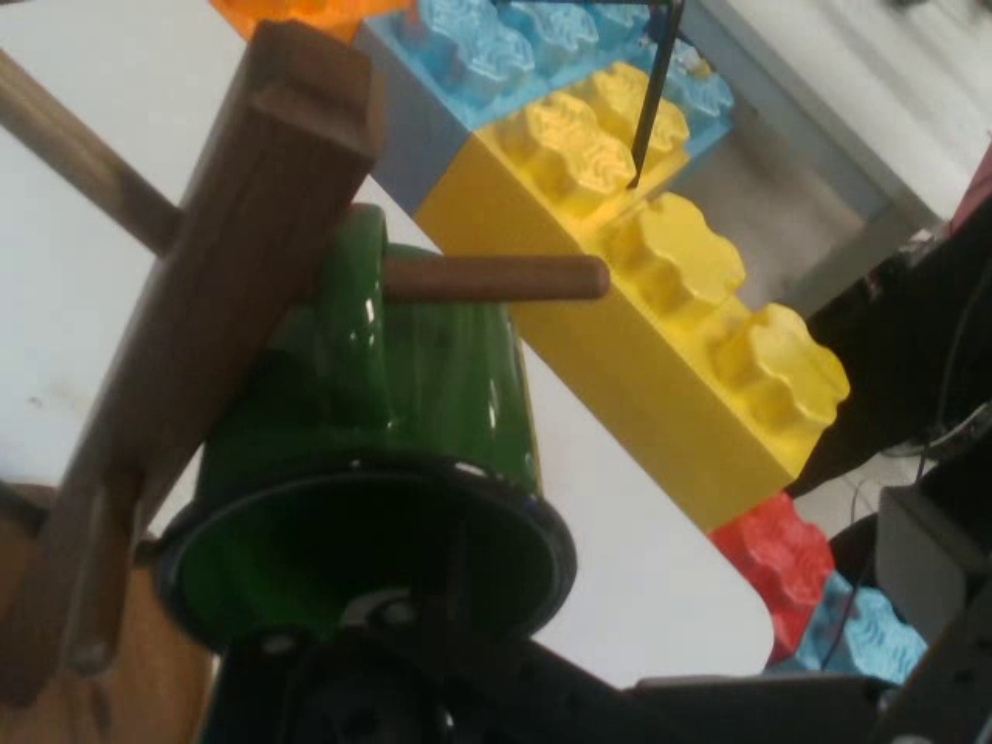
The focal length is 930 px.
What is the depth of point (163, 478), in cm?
22.1
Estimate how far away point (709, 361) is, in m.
0.87
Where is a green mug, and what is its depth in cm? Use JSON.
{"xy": [374, 437], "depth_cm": 16.7}
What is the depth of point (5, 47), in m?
0.52
